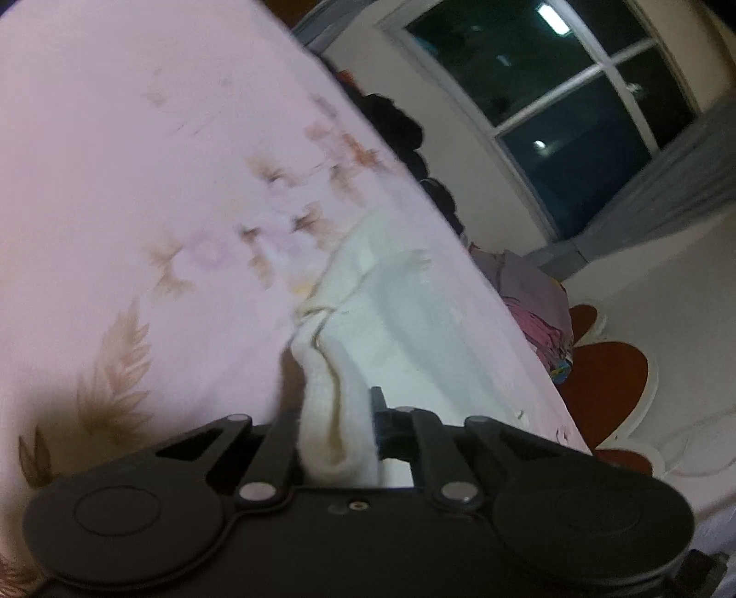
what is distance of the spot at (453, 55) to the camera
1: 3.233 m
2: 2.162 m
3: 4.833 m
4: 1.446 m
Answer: 4
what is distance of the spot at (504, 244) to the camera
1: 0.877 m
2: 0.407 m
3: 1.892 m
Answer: 3
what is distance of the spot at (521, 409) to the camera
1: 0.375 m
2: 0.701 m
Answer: 1
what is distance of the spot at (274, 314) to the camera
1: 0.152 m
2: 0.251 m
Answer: 1
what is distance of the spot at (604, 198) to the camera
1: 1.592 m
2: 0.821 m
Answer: 1
